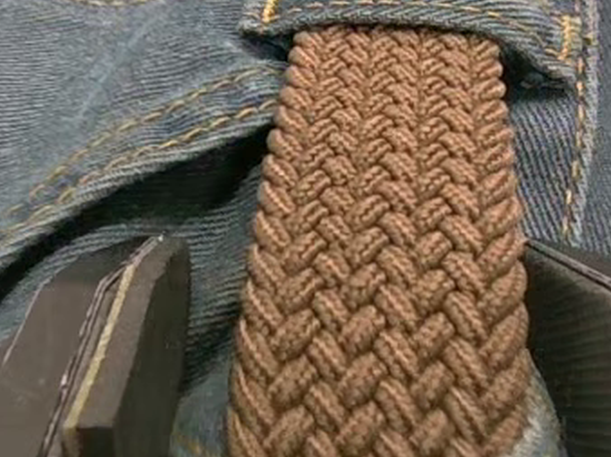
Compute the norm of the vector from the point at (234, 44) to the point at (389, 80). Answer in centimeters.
2.3
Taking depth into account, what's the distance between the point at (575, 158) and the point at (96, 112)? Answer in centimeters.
7.0
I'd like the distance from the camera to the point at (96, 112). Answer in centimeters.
10.6
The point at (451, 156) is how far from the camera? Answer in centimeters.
8.7
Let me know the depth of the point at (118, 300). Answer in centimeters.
7.4
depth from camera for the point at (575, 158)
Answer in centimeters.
10.3
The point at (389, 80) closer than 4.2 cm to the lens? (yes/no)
no
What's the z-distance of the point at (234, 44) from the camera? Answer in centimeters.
10.2
